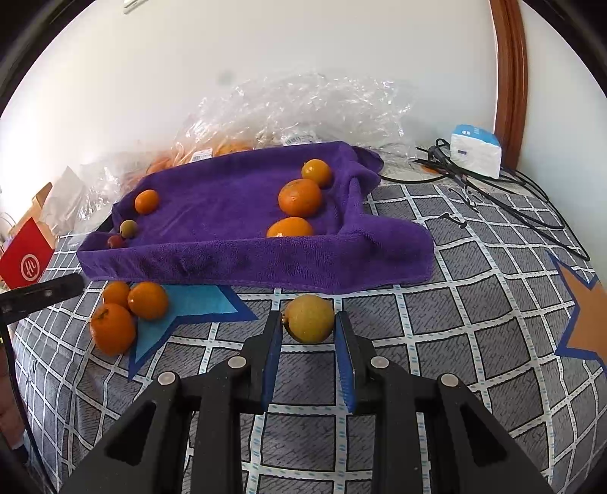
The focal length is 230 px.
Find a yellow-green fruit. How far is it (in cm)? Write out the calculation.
Position in the image: (308, 314)
Endpoints: (309, 294), (309, 343)
Size in pixels = 343 − 294 = 49 px
Physical size ≈ 2.4 cm
Distance from the camera = focal length × physical size ÷ size in pixels = 230 × 2.4 ÷ 49 = 11.3 cm
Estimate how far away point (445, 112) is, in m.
0.358
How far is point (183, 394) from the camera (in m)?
0.062
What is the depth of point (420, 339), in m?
0.124
